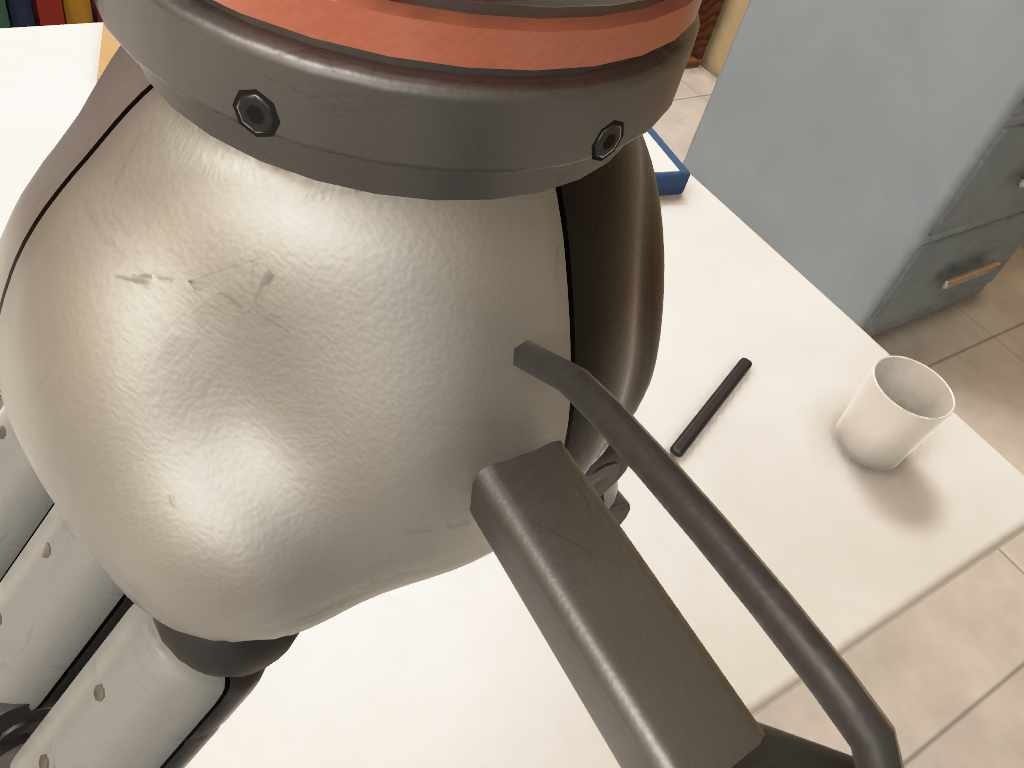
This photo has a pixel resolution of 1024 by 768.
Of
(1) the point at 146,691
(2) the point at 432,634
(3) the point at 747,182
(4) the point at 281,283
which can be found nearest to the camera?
(4) the point at 281,283

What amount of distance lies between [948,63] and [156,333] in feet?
6.476

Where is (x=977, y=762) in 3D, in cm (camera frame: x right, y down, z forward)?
(78.4, 63.7, 142.9)

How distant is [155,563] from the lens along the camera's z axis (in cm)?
8.8

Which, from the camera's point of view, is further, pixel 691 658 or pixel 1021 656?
pixel 1021 656

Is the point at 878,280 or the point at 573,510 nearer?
the point at 573,510

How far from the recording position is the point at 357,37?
0.204 feet

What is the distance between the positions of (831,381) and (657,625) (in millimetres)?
762

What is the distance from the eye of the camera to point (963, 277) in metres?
2.071

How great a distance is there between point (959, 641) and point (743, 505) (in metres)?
1.199

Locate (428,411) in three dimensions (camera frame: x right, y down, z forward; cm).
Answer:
(-0.8, 0.3, 8.4)

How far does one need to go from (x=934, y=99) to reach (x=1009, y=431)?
822 mm

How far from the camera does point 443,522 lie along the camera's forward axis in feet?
0.303

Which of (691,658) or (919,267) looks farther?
(919,267)

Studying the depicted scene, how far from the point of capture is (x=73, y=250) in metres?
0.080

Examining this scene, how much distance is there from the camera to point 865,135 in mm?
1903

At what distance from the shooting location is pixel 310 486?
8.7 cm

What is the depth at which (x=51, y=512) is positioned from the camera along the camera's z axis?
121 mm

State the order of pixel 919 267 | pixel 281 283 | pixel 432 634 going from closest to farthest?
1. pixel 281 283
2. pixel 432 634
3. pixel 919 267

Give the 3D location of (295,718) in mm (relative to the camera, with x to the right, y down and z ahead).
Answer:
(-124, 192, 486)

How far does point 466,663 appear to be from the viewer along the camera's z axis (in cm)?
52.9

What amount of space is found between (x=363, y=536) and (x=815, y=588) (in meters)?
0.600

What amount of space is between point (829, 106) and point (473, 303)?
211.2cm
